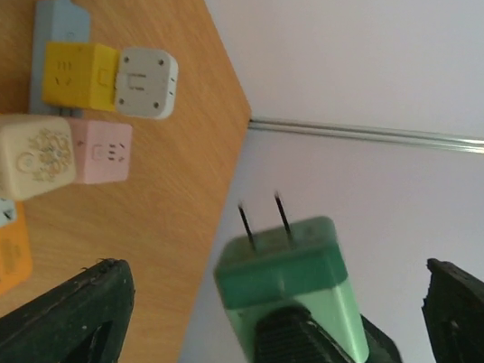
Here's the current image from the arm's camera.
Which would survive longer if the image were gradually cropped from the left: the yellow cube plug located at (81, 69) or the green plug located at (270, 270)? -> the green plug
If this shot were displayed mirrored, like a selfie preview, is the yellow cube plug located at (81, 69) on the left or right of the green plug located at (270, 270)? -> right
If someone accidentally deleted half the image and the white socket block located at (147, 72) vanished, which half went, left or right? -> left
